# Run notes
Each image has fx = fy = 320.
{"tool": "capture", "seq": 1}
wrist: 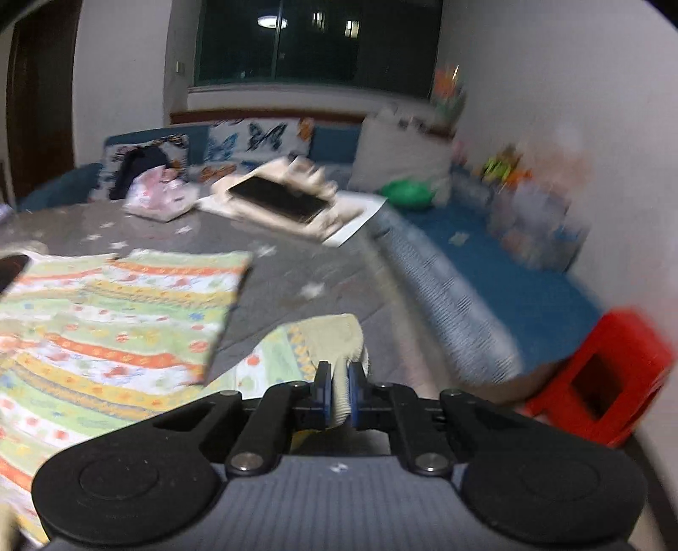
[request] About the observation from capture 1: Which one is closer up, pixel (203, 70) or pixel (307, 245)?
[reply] Pixel (307, 245) sits closer.
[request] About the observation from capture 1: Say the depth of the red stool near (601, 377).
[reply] I'd say 26.5in.
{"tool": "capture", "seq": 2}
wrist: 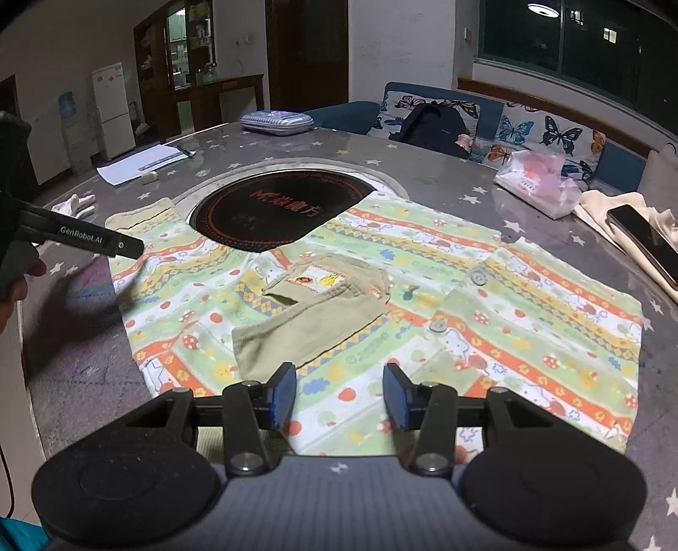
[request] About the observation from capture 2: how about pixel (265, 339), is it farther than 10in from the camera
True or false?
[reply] false
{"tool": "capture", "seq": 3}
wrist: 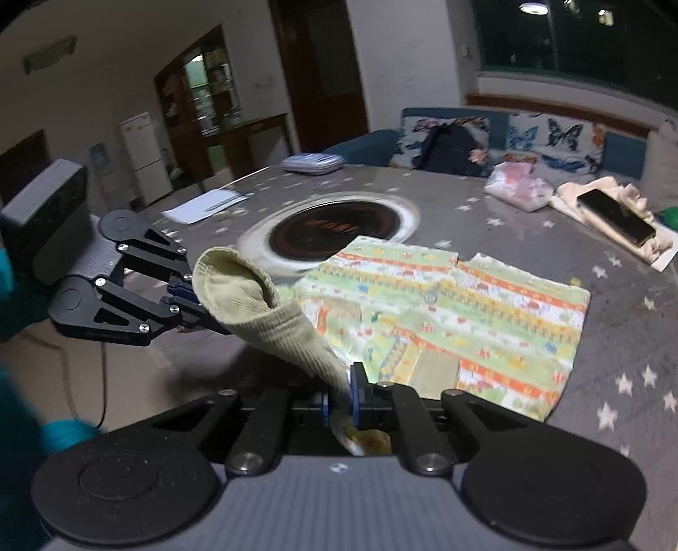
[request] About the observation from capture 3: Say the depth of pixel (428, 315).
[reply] 12.0in, roughly.
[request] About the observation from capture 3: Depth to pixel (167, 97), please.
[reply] About 141.5in.
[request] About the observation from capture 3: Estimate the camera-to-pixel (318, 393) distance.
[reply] Close to 4.0in.
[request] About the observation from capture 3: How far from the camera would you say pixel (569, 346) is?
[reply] Its depth is about 9.2in.
